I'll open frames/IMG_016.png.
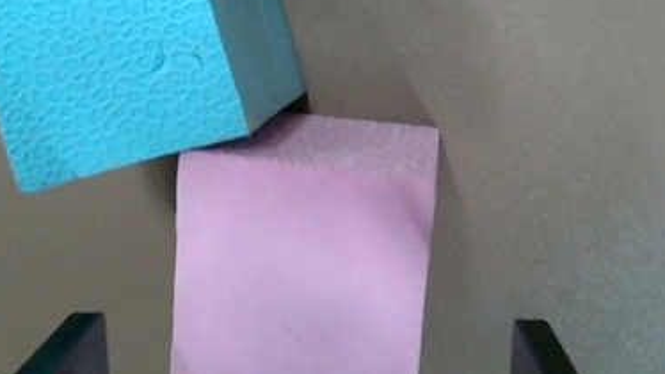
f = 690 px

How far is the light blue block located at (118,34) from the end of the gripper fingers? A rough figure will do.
87 mm.
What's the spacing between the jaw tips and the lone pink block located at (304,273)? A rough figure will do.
23 mm.
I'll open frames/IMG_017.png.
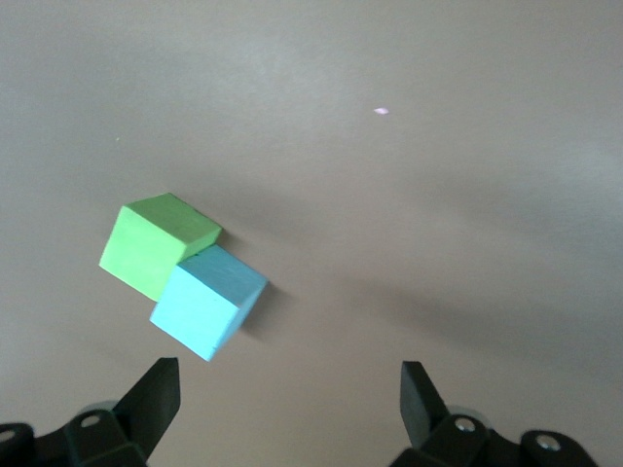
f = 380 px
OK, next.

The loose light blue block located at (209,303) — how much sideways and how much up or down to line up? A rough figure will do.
Left 70 mm and up 2 mm.
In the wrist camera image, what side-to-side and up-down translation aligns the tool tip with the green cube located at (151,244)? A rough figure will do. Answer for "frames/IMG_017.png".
Left 115 mm and up 46 mm.
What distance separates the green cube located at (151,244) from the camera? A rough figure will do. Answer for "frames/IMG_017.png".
289 mm.
